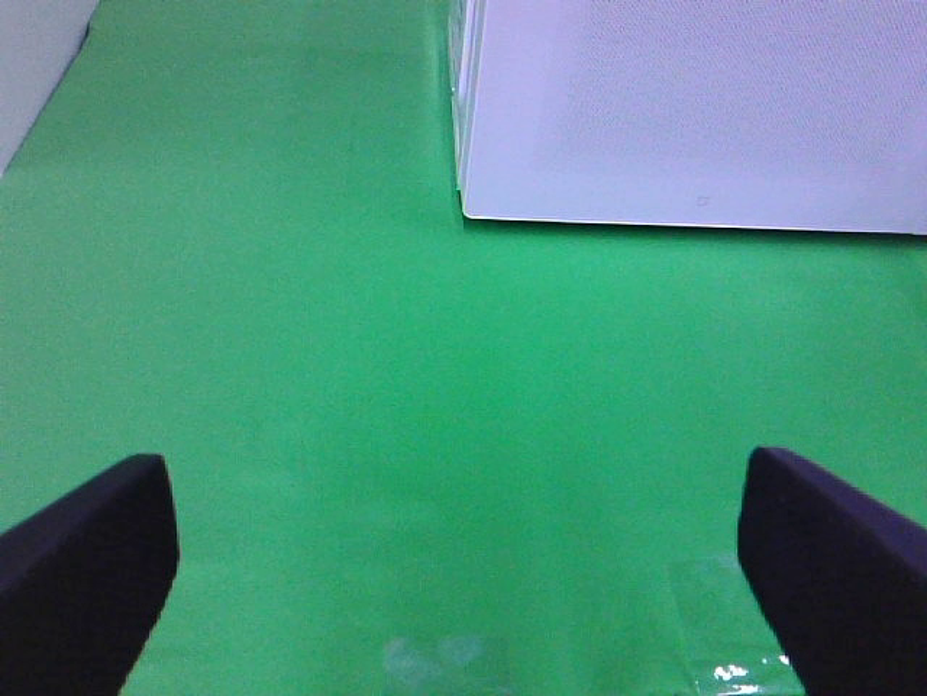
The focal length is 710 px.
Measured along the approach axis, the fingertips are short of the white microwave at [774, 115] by 37.1 cm.
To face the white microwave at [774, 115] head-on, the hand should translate 20.5 cm to the right and 2.9 cm up.
